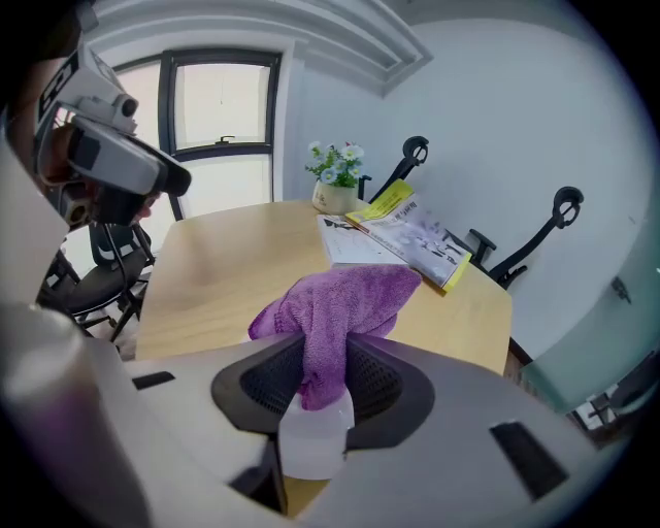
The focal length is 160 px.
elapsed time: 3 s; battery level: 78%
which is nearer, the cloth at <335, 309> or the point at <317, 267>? cloth at <335, 309>
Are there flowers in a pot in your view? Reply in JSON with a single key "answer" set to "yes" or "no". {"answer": "yes"}
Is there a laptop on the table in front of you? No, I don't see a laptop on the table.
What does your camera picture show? A gripper holds a purple cloth in front of a light wooden table with a potted plant and some printed papers or magazines on it, with black chairs around it and a window behind.
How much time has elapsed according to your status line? The elapsed time is 3 s.
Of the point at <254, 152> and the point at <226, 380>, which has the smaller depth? point at <226, 380>
